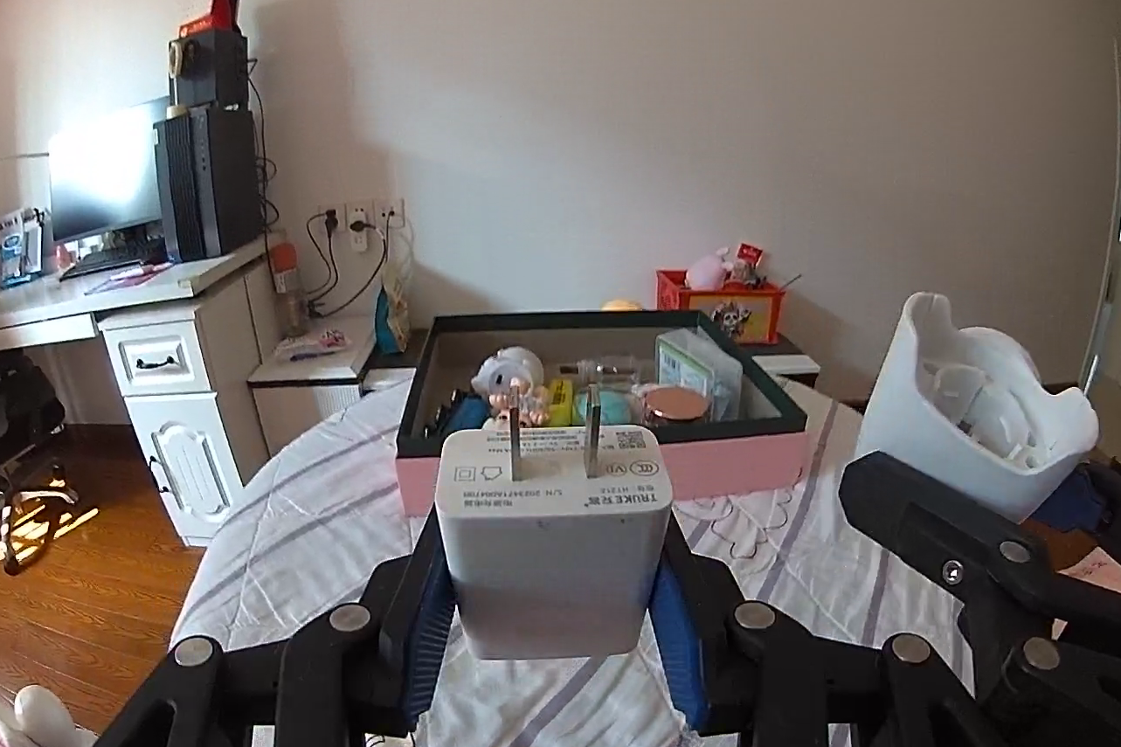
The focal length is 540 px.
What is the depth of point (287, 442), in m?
1.273
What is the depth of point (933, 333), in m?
0.100
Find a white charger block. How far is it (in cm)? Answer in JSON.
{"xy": [550, 551], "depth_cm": 8.9}
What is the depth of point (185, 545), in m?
1.210
